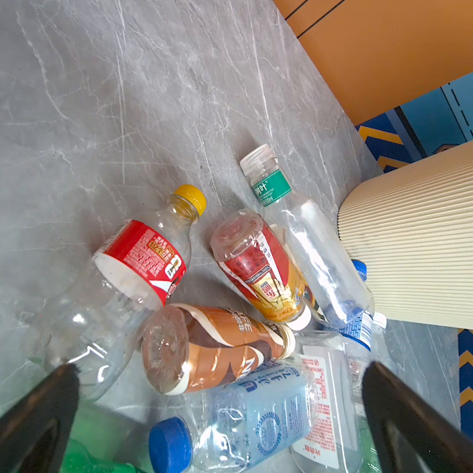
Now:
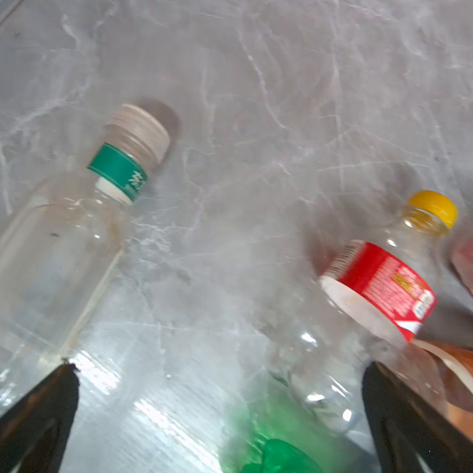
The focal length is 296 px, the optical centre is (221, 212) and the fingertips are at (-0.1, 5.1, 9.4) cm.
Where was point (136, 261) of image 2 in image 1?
out of view
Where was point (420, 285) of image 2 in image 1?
[171, 251]
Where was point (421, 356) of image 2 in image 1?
[174, 311]
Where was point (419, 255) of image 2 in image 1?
[177, 233]
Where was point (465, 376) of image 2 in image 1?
[205, 322]
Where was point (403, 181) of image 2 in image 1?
[175, 180]
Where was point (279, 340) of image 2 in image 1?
[46, 327]
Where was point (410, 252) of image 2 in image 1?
[171, 231]
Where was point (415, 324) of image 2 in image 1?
[167, 284]
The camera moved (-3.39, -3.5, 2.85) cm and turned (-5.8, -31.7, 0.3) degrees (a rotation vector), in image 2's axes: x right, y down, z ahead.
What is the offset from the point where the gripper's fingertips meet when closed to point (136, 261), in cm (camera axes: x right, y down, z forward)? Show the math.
In image 1: out of view, so can't triangulate
Depth by eye ~ 21.2 cm
Right of the camera ~ -6.1 cm
Down from the camera ~ 3.3 cm
Offset = (right, down, depth) - fingertips = (-6.1, 3.3, 21.2) - (-0.1, 5.1, 9.4) = (-6.0, -1.8, 11.8) cm
Is that point where the fingertips would close? no
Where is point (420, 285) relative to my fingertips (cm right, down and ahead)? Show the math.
In image 1: (171, 251)
Lens distortion: small
Without the rotation = (171, 251) rotated by (5.8, 31.7, -0.3) degrees = (341, 221)
Parallax in x = 341 - 420 = -79 px
Pixels from centre = 341 - 221 = 120 px
Depth = (focal length * move right - pixels from centre * move ahead) / parallax = (296 * (-3.39) - 120 * 2.85) / (-79) = (-1003.44 - 342) / (-79) = -1345.44 / (-79) = 17.0 cm
Right of the camera ~ 11.5 cm
Down from the camera ~ 4.0 cm
Offset = (right, down, depth) - fingertips = (11.5, 4.0, 17.0) - (-0.1, 5.1, 9.4) = (11.6, -1.1, 7.6) cm
Is that point where the fingertips would close? no
